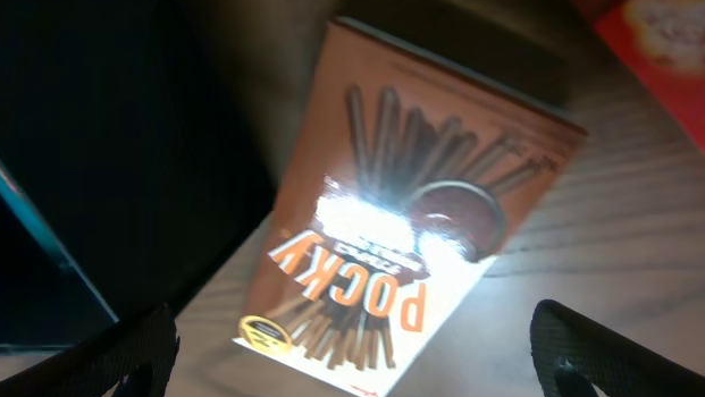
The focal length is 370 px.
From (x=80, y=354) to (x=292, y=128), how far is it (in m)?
0.10

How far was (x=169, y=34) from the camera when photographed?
0.402 feet

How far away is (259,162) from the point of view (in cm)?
15.3

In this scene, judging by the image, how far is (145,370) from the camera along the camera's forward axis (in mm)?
85

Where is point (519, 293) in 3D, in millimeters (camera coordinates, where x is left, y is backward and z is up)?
(-68, -151, -39)

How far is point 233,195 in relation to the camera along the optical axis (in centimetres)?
13.7

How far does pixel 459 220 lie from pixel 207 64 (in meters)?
0.11

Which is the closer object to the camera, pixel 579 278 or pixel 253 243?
pixel 579 278

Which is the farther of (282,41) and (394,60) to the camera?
(282,41)

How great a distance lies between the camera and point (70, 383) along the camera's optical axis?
0.207ft

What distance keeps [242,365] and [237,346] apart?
17mm

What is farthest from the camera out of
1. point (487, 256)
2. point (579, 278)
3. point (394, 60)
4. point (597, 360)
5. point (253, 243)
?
point (253, 243)

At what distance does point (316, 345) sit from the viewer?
0.16 m

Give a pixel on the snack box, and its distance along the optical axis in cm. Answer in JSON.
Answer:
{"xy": [413, 209], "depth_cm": 11.7}

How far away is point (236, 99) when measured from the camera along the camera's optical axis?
0.468 ft

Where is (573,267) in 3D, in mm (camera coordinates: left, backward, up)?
(-84, -140, -26)

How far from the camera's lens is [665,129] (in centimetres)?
11.2

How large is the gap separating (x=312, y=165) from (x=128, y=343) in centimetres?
6.7
